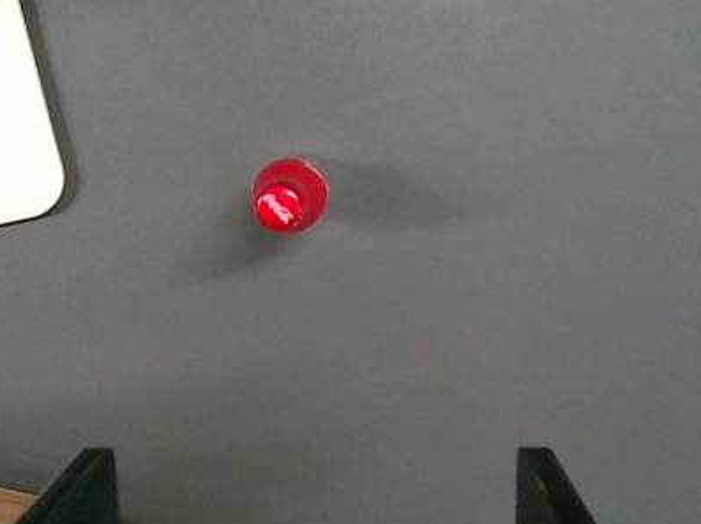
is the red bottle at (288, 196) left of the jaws Yes.
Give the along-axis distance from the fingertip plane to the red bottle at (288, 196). It's 0.27m.
